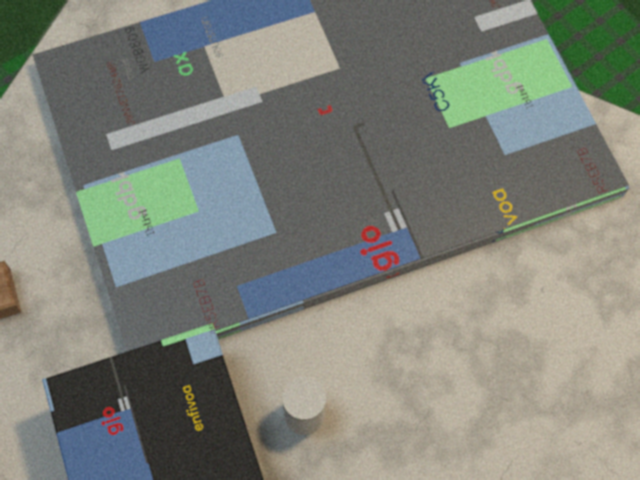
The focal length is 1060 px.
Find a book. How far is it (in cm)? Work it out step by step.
Position in the image: (312, 150)
Edge pixels: (82, 210), (560, 58)
Apparent size = √((560 - 82)² + (210 - 58)²) = 502 px
Real size ≈ 23.6 cm
Distance from the camera = focal length × real size / apparent size = 1060 × 23.6 / 502 = 49.8 cm
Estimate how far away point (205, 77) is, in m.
0.50
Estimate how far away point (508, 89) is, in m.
0.50
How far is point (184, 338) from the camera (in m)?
0.42
